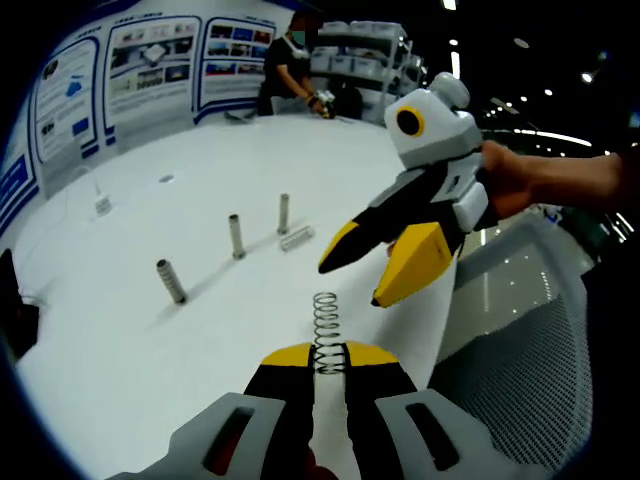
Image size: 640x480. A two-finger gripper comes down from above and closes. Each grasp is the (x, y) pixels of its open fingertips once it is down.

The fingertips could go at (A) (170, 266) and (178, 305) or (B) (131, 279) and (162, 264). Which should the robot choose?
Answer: A

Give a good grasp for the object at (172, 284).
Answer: [[157, 289], [189, 281]]

